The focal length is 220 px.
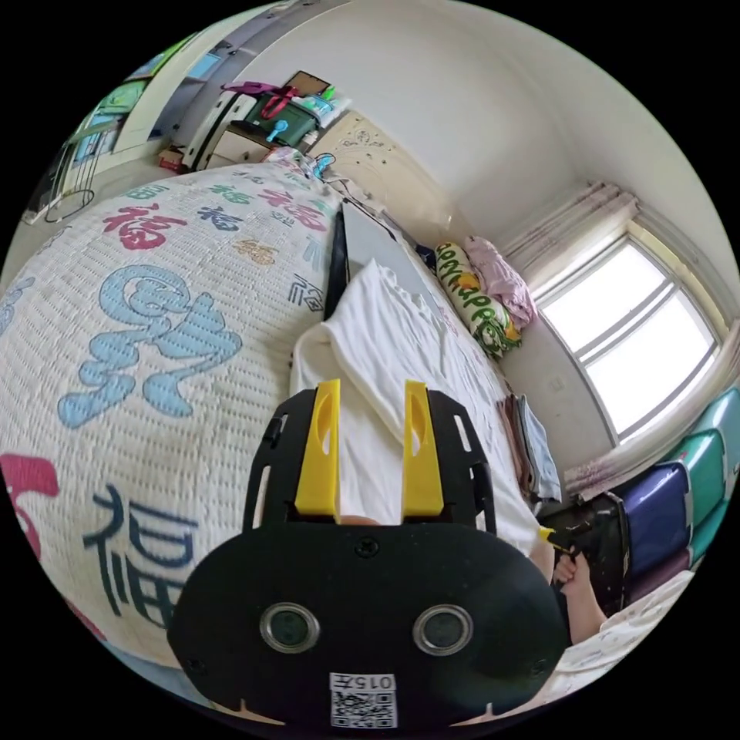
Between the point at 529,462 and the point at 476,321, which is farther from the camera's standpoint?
the point at 476,321

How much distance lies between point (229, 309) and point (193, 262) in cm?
11.0

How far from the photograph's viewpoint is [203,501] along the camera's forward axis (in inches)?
4.98

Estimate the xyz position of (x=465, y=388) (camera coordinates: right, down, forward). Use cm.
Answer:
(27.9, 2.9, 61.7)

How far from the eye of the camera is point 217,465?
0.153 meters

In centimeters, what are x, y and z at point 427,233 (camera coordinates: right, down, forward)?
(66.7, -175.0, 223.5)

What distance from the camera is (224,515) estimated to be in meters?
0.132

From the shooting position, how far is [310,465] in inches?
2.91

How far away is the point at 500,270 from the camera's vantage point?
1559mm

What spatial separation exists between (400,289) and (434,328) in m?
0.181

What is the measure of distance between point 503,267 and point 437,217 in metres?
1.121

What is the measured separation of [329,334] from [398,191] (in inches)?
98.33

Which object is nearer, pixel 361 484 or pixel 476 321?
pixel 361 484

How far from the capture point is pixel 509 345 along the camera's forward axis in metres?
1.862

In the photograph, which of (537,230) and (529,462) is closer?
(529,462)

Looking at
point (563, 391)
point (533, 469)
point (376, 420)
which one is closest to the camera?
point (376, 420)

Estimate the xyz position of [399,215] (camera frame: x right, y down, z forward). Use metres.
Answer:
(0.309, -1.826, 2.028)

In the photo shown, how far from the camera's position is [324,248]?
1.753 ft

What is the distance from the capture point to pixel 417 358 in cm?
50.1

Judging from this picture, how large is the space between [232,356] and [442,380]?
451 millimetres

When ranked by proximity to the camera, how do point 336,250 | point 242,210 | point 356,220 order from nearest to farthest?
point 242,210 → point 336,250 → point 356,220

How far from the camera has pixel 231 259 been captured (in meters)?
0.275

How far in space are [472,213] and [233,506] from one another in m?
3.178
